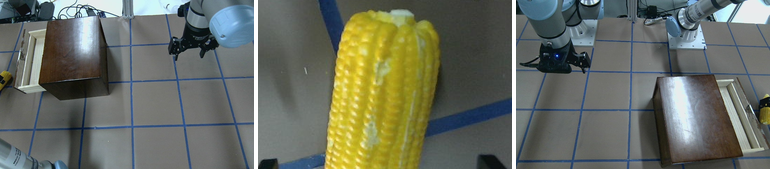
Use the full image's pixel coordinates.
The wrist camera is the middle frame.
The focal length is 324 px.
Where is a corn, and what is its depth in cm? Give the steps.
Pixel: (380, 117)
Edge pixels: (330, 108), (427, 120)
Size in pixels = √((427 - 330)² + (120 - 108)²) = 98 px
Physical size ≈ 4.8 cm
Distance from the camera = focal length × physical size / size in pixels = 324 × 4.8 / 98 = 15.9 cm
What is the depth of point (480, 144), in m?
0.20
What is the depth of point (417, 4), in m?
0.18
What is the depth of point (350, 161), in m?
0.16
